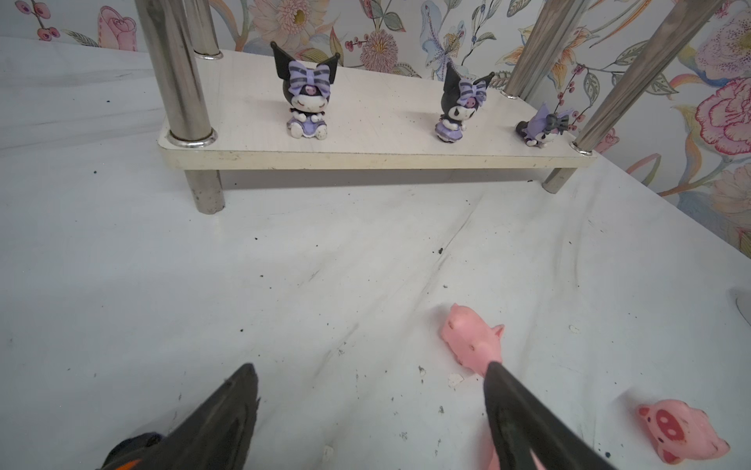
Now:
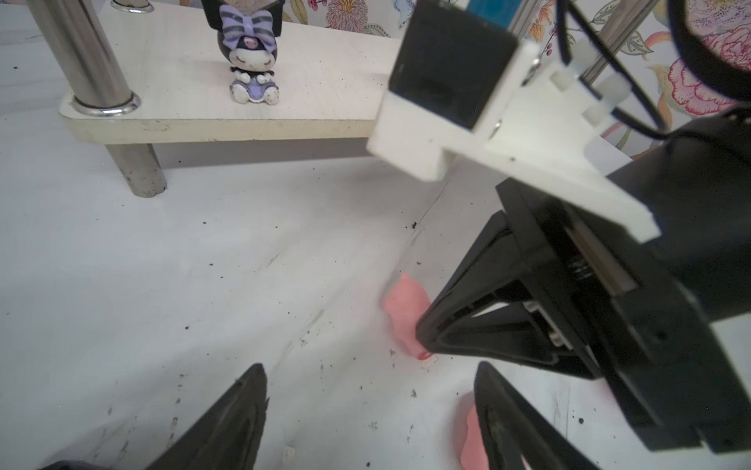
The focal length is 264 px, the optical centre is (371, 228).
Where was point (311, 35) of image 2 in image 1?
[352, 77]
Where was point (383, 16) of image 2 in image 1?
[411, 56]
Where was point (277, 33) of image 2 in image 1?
[331, 81]
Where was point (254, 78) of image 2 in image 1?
[308, 117]
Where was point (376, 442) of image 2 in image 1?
[407, 452]
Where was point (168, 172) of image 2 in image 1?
[226, 193]
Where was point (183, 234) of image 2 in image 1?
[238, 247]
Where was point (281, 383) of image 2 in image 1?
[321, 387]
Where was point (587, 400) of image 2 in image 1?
[613, 433]
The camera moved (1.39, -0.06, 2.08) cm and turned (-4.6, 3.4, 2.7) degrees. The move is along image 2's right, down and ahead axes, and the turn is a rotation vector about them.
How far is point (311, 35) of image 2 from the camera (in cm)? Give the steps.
Same point in image 1: (352, 77)
Lens distortion: small, but non-square pixels can throw off triangulation
Depth by eye ~ 30.8 cm
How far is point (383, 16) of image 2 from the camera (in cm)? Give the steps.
Same point in image 1: (411, 56)
Lens distortion: small, but non-square pixels can throw off triangulation
Depth by eye ~ 56.8 cm
